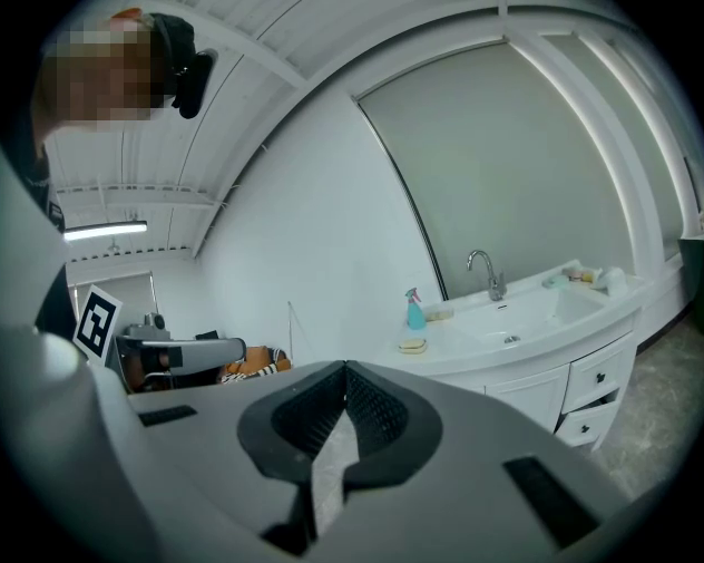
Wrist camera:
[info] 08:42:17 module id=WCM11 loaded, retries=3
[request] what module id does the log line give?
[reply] the module id in the log is WCM11.
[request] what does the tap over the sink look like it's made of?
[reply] it looks like it's made of shiny chrome-plated metal.
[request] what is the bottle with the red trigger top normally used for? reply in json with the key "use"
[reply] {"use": "spraying liquid, such as a cleaner"}
[request] What's the camera depth reading for pixel (234, 324)? [meters] No need to be exact.
[reply] Around 2.2 m.
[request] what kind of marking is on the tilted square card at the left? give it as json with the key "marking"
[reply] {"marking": "black and white fiducial marker"}
[request] nearer the camera? pixel (299, 245) or the teal spray bottle seen at (413, 310)
[reply] The teal spray bottle seen at (413, 310).
